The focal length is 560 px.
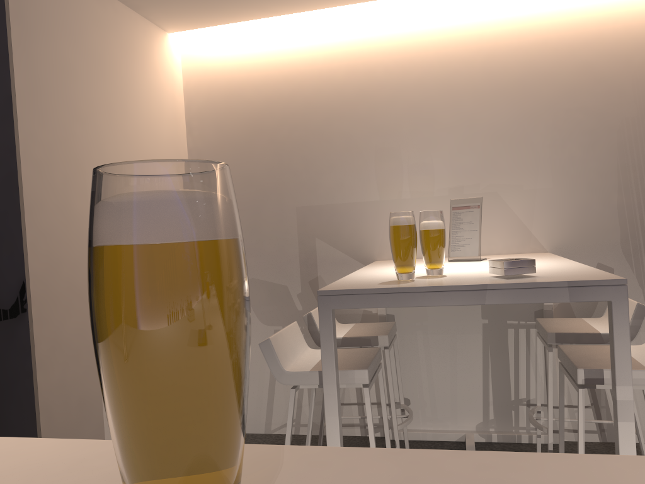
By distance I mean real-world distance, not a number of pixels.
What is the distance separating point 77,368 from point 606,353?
225 centimetres

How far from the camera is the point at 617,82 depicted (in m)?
3.08

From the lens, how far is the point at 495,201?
10.7 ft

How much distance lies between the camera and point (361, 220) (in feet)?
11.3

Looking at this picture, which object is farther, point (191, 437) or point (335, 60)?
point (335, 60)

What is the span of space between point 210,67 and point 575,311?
2695mm

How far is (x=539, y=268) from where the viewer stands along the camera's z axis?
225 centimetres

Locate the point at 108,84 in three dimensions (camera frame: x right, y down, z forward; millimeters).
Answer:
(-1102, -807, 2869)

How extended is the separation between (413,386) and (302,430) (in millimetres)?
778

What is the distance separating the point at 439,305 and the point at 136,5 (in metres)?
2.40

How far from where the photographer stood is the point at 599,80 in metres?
3.10

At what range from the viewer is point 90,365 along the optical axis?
2.61 meters

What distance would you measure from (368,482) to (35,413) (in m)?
2.24

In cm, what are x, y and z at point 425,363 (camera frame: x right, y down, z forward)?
(62, 73, 338)

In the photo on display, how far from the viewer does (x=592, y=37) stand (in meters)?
3.10

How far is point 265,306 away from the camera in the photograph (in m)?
3.61

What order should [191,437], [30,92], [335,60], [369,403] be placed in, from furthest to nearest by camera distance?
[335,60], [30,92], [369,403], [191,437]

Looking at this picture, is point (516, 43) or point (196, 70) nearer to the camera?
point (516, 43)

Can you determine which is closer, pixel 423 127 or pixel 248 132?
pixel 423 127

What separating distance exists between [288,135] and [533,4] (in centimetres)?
160

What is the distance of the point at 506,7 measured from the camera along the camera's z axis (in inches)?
126

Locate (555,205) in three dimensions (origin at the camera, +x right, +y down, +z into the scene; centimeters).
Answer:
(133, -21, 318)

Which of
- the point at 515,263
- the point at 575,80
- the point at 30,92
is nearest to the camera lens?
the point at 515,263
